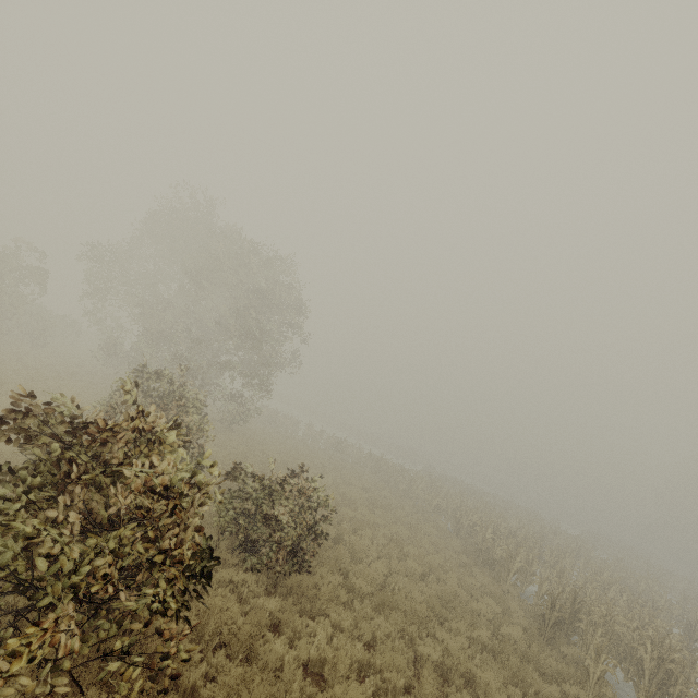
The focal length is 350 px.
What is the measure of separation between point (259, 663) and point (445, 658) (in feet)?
14.3

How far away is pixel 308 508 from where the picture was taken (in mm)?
9109

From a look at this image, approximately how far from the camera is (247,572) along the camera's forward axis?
844cm

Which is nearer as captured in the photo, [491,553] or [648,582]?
[491,553]

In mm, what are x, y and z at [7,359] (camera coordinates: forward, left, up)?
(18062, 17696, -536)

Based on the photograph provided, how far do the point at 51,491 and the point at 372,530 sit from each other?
11446 mm

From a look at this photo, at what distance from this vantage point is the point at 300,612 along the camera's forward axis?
308 inches

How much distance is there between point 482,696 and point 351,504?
10271mm

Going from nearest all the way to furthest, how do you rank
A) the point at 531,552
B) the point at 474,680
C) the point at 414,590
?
the point at 474,680, the point at 414,590, the point at 531,552

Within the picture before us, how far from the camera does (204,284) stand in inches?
825

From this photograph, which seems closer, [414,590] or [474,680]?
[474,680]

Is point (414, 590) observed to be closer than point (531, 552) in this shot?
Yes

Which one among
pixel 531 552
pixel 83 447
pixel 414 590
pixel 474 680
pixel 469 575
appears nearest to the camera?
pixel 83 447

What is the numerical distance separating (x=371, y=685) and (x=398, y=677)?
56 cm

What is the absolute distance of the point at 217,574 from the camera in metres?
7.33

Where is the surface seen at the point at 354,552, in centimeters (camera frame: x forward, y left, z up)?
(1148, -20, -669)

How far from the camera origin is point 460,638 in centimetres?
851

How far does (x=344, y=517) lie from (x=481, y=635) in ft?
20.6

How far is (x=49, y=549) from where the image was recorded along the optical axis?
3.35 m

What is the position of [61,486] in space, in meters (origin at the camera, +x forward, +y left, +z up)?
(4.10, 3.38, -1.62)

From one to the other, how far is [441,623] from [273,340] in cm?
1499

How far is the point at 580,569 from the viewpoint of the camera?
20.4 metres
